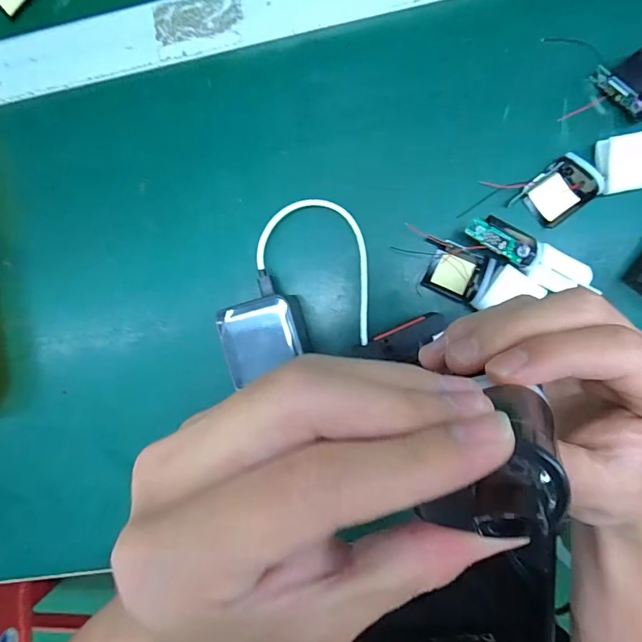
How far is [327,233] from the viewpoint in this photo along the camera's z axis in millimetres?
323

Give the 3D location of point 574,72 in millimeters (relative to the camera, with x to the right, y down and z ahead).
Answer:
(181, -178, 308)

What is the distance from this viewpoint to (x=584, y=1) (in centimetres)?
30.3

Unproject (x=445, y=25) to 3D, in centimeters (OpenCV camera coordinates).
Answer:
(9.1, -21.7, 31.5)

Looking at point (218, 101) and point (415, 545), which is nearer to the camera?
point (415, 545)

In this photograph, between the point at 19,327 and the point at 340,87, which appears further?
the point at 19,327

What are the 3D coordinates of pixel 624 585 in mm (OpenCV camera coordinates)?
(153, 133, 217)

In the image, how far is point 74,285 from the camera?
1.165ft

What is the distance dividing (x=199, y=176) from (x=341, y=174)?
111 mm

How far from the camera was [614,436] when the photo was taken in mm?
160

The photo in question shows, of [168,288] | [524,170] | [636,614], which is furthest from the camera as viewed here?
[168,288]

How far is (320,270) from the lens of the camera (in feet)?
1.075

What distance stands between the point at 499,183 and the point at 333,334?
6.55 inches

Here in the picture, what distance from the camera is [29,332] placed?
36.5 centimetres

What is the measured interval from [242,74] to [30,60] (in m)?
0.178

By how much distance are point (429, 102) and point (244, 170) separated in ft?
0.488

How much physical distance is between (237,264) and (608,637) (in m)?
0.322

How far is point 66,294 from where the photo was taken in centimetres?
35.7

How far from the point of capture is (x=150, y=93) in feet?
1.115

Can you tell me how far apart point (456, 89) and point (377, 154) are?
73mm

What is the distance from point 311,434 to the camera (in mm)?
104

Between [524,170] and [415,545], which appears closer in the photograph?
[415,545]

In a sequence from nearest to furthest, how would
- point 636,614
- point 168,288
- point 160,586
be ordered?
point 160,586, point 636,614, point 168,288
